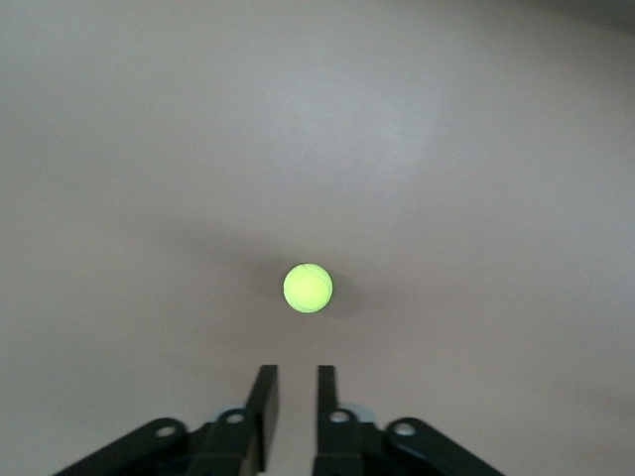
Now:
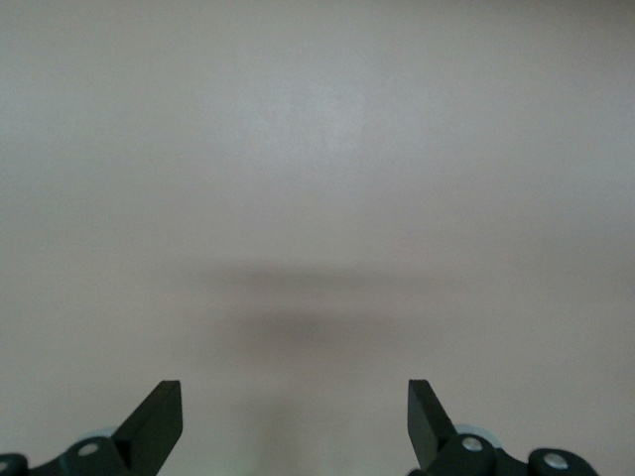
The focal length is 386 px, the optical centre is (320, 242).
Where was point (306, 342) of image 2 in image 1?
[297, 365]
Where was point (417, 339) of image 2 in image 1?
[411, 390]
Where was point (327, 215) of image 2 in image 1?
[357, 242]
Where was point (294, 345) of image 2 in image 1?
[284, 365]
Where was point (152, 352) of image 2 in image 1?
[131, 335]
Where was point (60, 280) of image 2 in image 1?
[50, 233]
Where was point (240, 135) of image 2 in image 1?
[289, 133]
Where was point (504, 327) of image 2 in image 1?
[502, 400]
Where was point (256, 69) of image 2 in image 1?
[325, 69]
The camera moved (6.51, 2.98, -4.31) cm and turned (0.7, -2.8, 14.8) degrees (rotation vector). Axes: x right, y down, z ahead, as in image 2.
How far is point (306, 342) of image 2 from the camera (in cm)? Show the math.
Same point in image 1: (297, 365)
Lens distortion: small
Without the rotation = (297, 365) rotated by (-0.7, 2.8, -14.8) degrees = (349, 370)
Parallax in x = 349 - 306 = 43 px
Pixels from centre = 349 - 320 = 29 px
Depth = (focal length × move right - pixels from centre × move ahead) / parallax = (386 × 6.51 - 29 × (-4.31)) / 43 = (2512.86 - (-124.99)) / 43 = 2637.85 / 43 = 61.3 cm
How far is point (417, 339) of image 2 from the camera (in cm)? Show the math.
Same point in image 1: (411, 390)
Lens distortion: small
Without the rotation = (411, 390) rotated by (-0.7, 2.8, -14.8) degrees = (468, 366)
Parallax in x = 468 - 417 = 51 px
Pixels from centre = 468 - 320 = 148 px
Depth = (focal length × move right - pixels from centre × move ahead) / parallax = (386 × 6.51 - 148 × (-4.31)) / 51 = (2512.86 - (-637.88)) / 51 = 3150.74 / 51 = 61.8 cm
